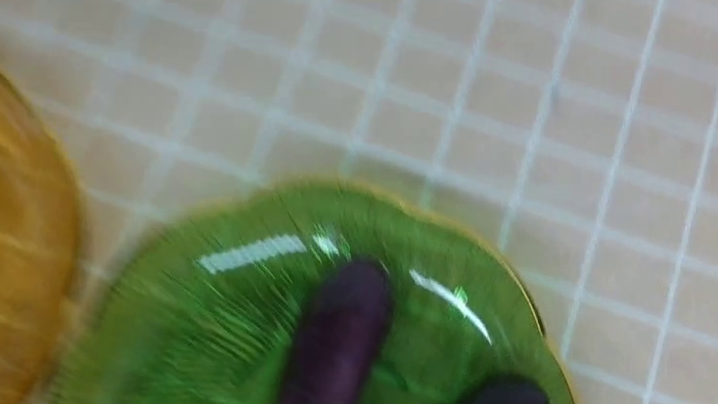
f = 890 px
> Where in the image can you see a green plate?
(181, 348)
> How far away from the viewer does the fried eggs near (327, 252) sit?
no fried eggs visible
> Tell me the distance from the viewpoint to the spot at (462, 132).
518 millimeters
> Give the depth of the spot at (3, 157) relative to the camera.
476 millimeters
